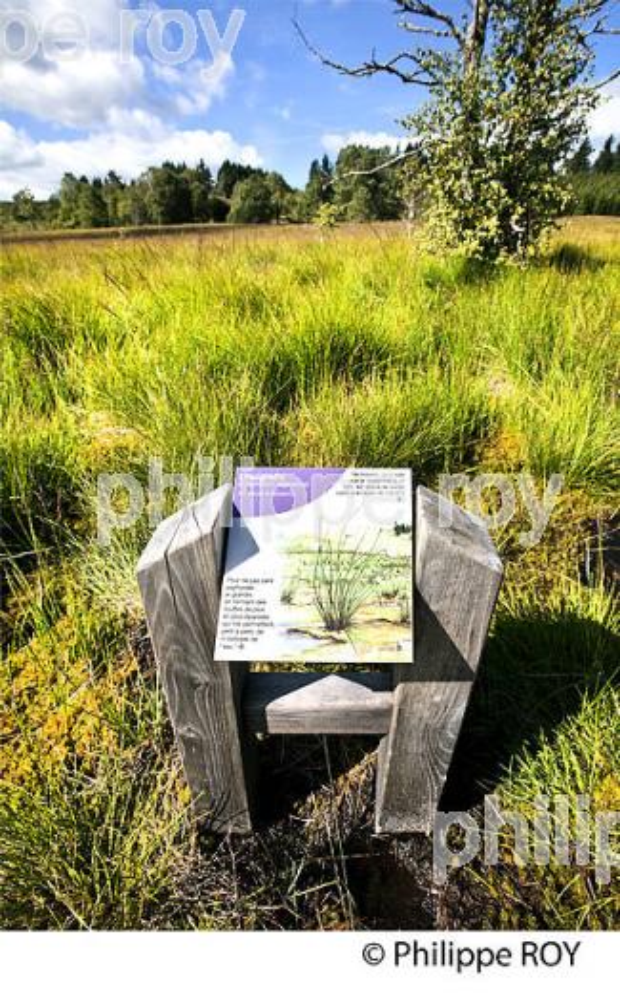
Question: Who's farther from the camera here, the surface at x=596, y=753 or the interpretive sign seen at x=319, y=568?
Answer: The surface at x=596, y=753.

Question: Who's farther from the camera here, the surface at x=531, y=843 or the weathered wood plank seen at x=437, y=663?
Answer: The surface at x=531, y=843.

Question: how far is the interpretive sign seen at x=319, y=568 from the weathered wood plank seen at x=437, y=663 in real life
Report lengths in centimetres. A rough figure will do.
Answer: About 26 centimetres.

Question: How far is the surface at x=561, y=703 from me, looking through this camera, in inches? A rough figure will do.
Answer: About 53 inches.

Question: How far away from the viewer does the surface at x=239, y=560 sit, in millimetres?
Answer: About 931 millimetres.

